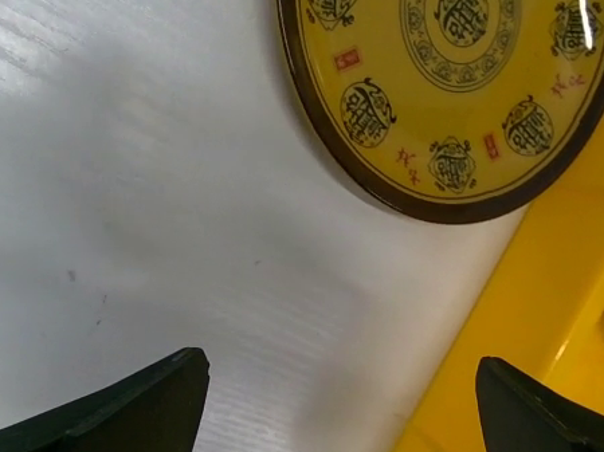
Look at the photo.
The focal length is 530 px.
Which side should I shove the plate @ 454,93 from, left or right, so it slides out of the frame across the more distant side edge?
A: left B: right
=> B
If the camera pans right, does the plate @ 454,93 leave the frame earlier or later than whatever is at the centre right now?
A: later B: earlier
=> A
